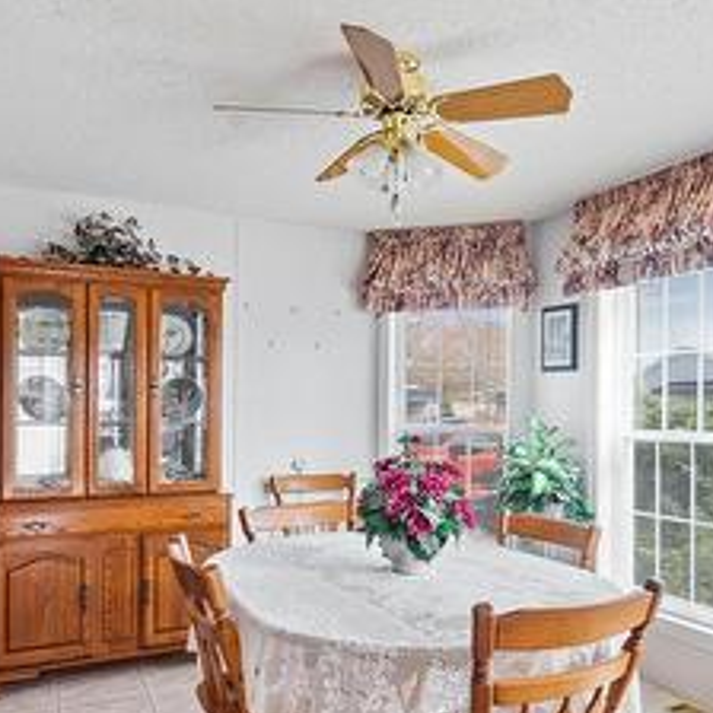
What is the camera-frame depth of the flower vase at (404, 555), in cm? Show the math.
Edge pixels: (378, 538), (422, 574)
Real span across the line of sight ≈ 17.4 cm
Span in pixels = √((422 − 378)² + (574 − 538)²) = 57 px
Focal length ≈ 740 px
Distance = focal length × real span ÷ span in pixels = 740 × 17.4 ÷ 57 = 225.9 cm
